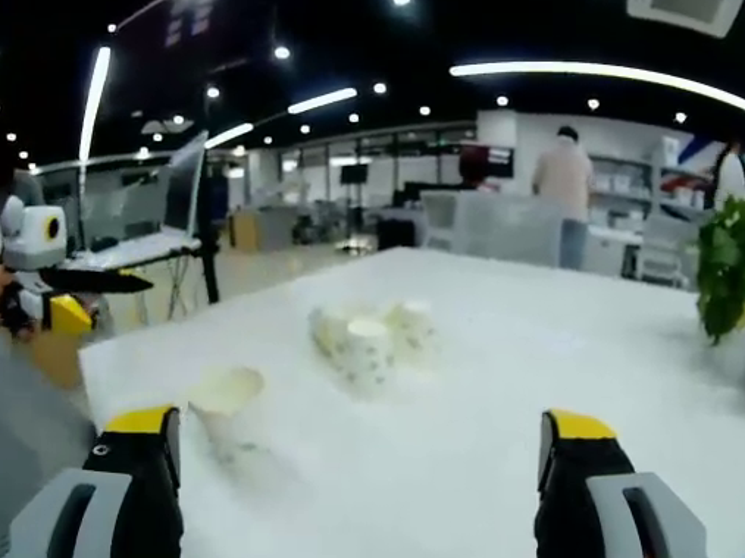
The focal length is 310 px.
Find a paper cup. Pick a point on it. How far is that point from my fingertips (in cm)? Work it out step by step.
Where the fingertips would meet: pixel (381, 403), depth: about 12.8 cm
Paper cup: pixel (368, 344), depth: about 34.2 cm
Forward = object depth - fingertip depth = 34.2 - 12.8 = 21.4 cm
Right of the fingertips: about 0.2 cm
Down from the fingertips: about 2.0 cm
Total distance = sqrt(forward^2 + right^2 + down^2) = sqrt(21.4^2 + 0.2^2 + 2.0^2) = 21.5 cm
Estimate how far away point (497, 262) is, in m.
1.05
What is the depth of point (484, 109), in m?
4.47
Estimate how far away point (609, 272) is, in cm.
204.9
